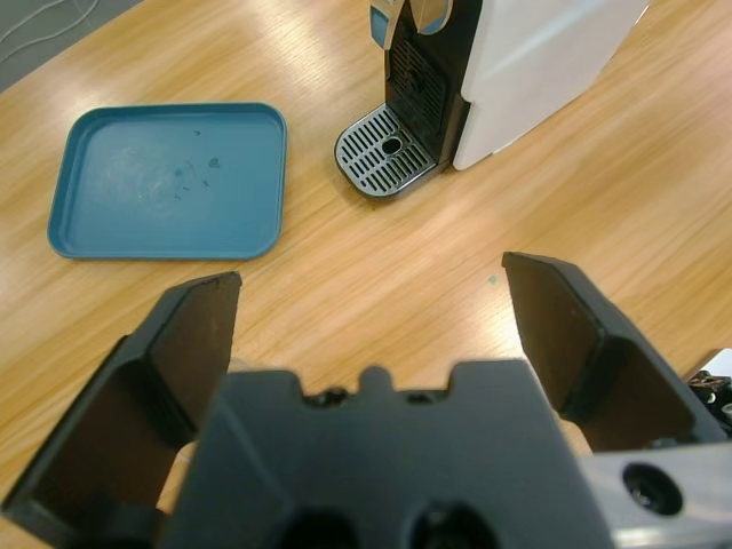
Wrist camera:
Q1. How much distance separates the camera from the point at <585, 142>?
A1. Depth: 34.4 cm.

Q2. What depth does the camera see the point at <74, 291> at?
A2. The point at <74, 291> sits about 33.4 cm away.

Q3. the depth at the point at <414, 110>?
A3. 29.6 cm or so.

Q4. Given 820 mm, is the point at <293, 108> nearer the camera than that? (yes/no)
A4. Yes.

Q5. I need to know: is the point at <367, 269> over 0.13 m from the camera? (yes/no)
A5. Yes.

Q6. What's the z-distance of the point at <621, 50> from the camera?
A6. Its depth is about 36.3 cm.

